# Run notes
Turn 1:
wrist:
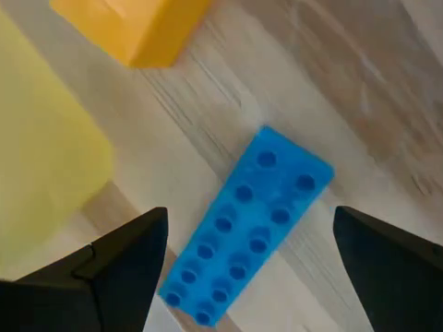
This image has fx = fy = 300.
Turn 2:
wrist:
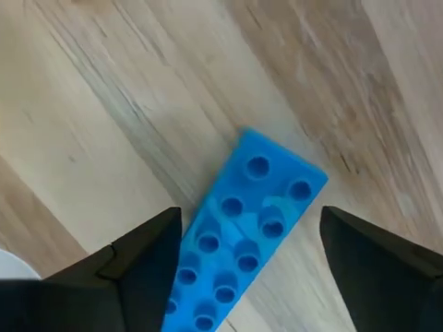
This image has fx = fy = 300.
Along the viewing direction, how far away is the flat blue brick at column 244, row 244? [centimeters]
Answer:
10.5 centimetres
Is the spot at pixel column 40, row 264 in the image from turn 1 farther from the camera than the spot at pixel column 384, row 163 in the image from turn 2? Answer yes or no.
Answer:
yes
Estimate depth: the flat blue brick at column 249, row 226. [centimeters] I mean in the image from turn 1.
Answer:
11.7 centimetres
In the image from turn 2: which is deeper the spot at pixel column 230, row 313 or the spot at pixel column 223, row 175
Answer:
the spot at pixel column 230, row 313
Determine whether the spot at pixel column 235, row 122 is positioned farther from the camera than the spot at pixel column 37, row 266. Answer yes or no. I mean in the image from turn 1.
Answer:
no
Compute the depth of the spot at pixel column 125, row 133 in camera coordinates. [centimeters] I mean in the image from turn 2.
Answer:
10.4 centimetres
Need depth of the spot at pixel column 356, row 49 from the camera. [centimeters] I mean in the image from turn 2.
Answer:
9.4 centimetres
